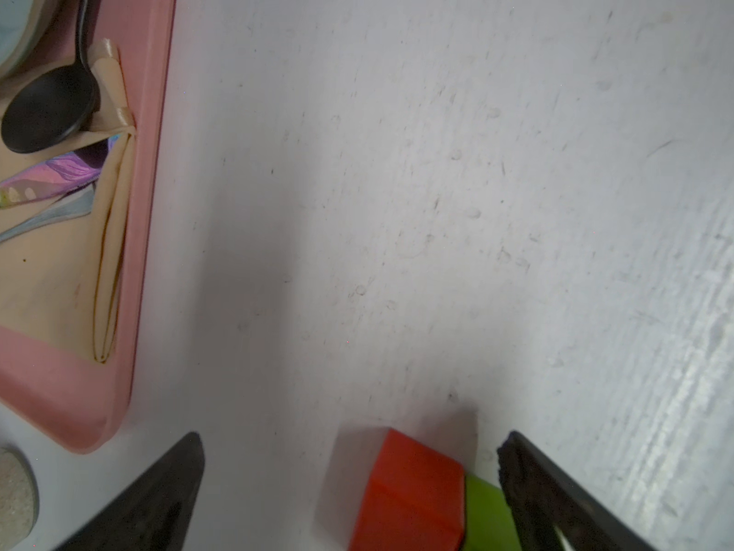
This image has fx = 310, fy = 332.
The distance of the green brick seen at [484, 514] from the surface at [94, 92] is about 242 mm.
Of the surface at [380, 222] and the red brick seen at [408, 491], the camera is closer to the red brick seen at [408, 491].
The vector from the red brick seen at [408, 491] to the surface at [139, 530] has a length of 70 mm.
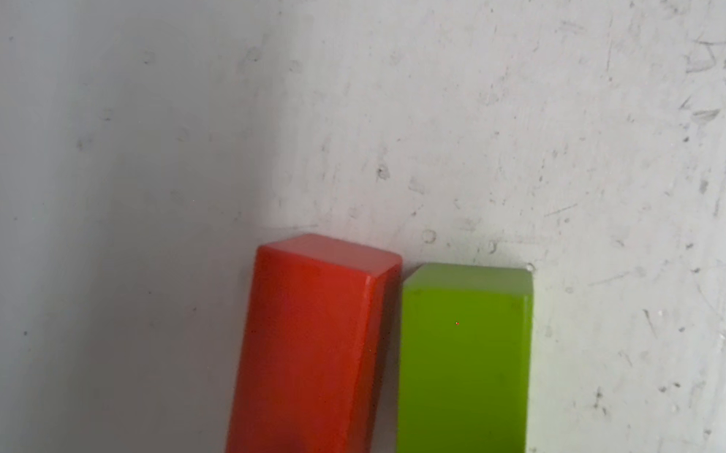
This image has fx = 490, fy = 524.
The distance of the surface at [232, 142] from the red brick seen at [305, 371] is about 70 mm.
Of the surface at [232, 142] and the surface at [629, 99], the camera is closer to the surface at [629, 99].
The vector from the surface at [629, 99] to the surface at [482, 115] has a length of 39 mm.
